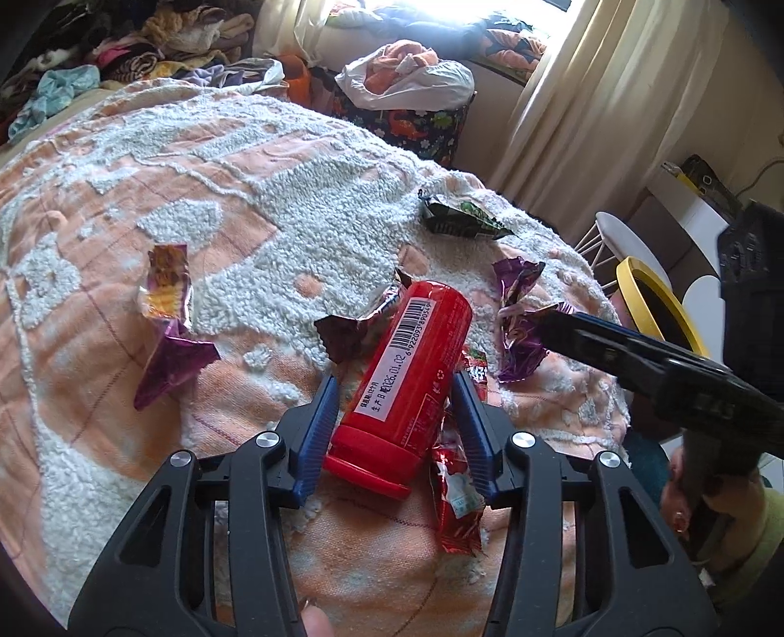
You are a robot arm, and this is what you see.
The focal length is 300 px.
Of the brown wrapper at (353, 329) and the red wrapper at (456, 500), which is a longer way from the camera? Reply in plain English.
Comparing the red wrapper at (456, 500) and the brown wrapper at (353, 329), the more distant object is the brown wrapper.
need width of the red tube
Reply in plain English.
The width across the red tube works out to 1.2in.
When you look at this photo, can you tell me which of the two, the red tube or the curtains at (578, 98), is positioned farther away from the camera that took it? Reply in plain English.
Of the two, the red tube and the curtains, the farther is the curtains.
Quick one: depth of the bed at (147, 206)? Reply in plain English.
Looking through the camera, the bed is about 5.4in away.
